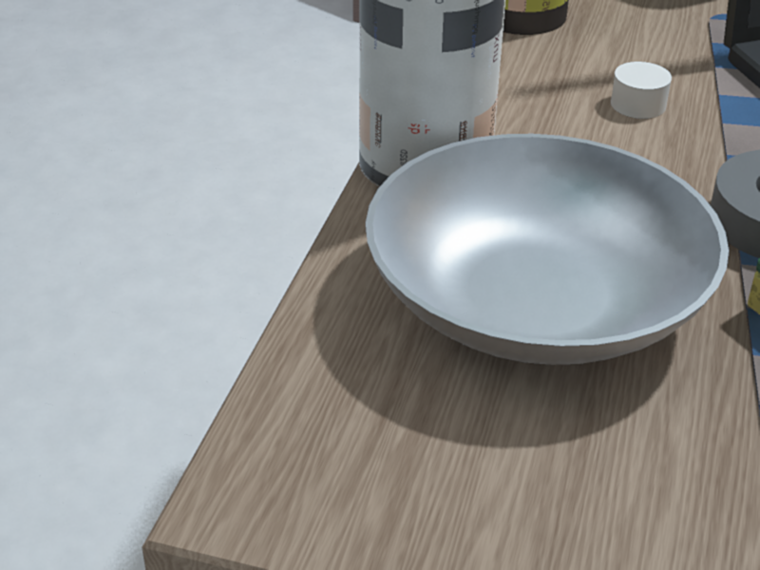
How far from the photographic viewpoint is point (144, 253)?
163.2cm

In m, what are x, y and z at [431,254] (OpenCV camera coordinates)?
(0.023, -0.014, 0.544)

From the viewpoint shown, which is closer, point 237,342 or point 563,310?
point 563,310

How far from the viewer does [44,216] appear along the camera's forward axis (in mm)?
1696

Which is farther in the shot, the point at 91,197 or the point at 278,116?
the point at 278,116

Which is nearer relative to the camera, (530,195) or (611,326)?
(611,326)

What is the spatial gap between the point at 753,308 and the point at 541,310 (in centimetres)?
9.0

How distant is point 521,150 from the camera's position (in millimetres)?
570

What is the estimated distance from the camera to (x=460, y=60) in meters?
0.543

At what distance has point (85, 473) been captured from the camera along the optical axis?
4.336 ft

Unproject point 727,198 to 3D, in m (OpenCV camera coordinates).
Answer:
(0.158, -0.040, 0.559)

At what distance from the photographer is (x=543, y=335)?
0.508m

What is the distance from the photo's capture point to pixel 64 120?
189.7cm

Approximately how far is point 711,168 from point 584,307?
140 millimetres

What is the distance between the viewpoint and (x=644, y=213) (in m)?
0.552

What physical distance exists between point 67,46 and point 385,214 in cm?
168.8

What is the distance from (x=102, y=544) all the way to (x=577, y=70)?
0.778m
